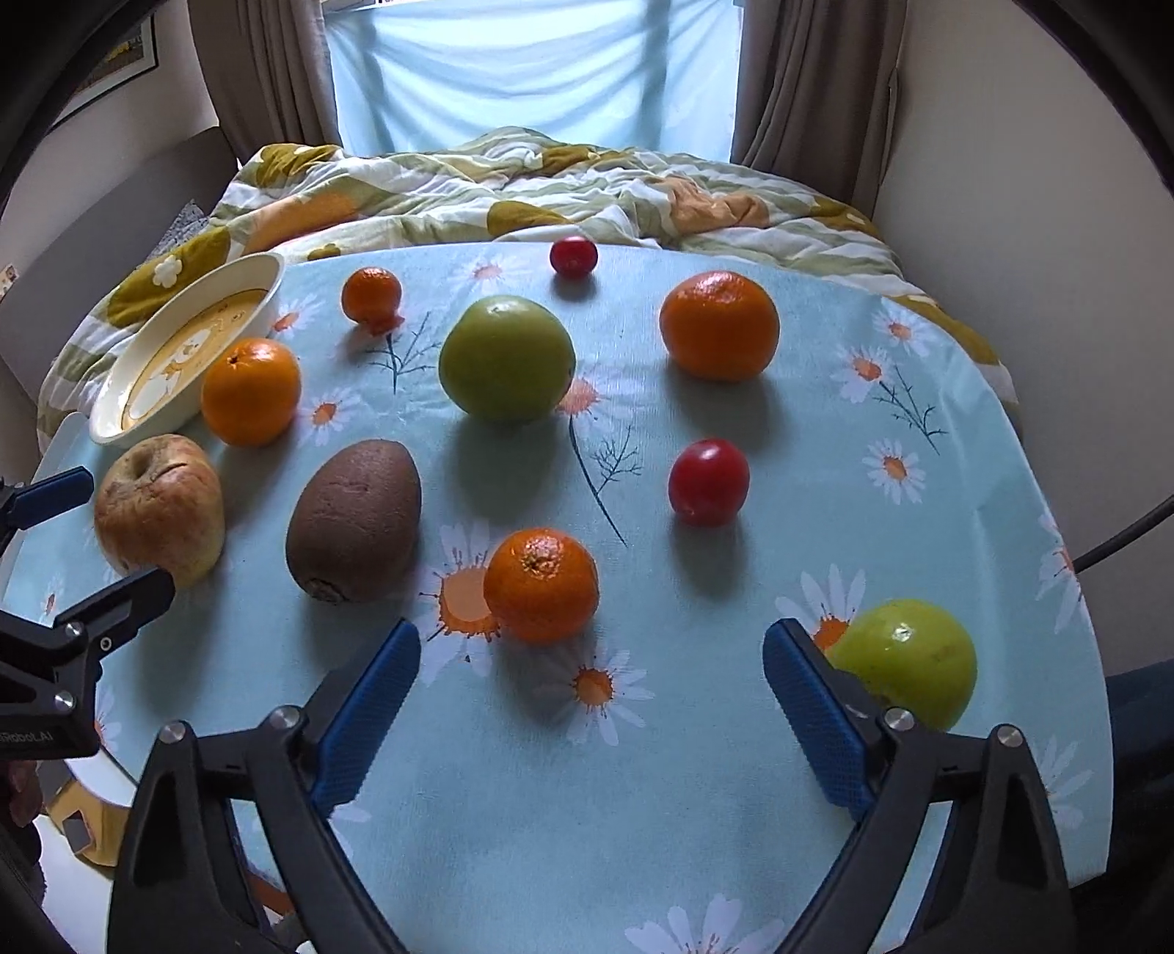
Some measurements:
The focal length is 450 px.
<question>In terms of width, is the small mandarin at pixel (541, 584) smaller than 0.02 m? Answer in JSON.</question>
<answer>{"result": false}</answer>
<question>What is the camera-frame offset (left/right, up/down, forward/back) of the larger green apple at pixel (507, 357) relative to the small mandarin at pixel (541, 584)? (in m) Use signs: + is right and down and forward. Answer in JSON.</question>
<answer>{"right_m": -0.017, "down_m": -0.078, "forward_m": 0.035}</answer>
